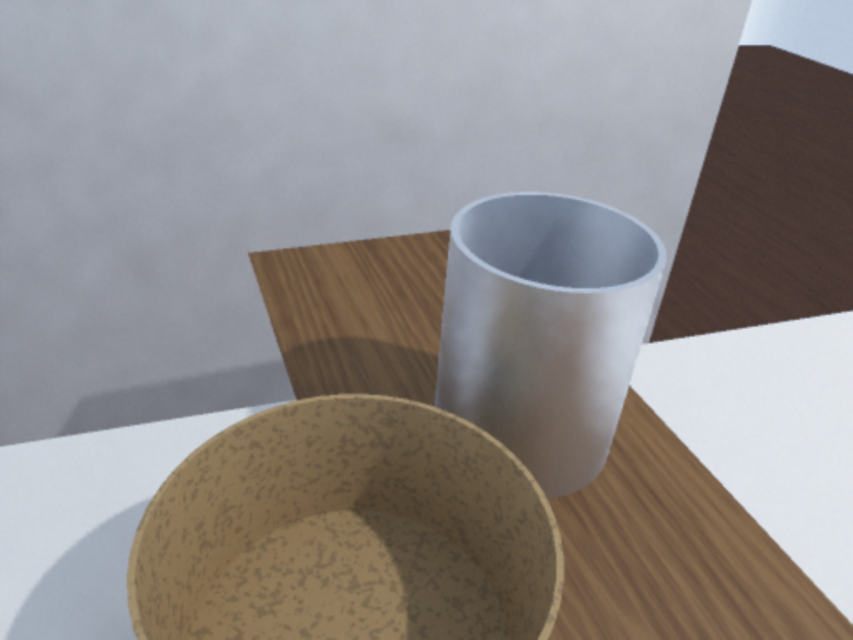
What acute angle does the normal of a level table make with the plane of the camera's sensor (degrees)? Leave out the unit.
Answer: 34
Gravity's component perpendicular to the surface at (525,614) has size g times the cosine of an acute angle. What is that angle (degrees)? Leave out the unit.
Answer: 82
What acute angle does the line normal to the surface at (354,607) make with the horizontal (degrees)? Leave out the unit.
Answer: 90
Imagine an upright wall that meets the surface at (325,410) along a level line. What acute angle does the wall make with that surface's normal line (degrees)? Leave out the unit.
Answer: 86
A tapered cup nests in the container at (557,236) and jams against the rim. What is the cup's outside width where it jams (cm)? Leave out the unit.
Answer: 9.7
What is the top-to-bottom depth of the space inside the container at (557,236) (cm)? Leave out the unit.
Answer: 12.6
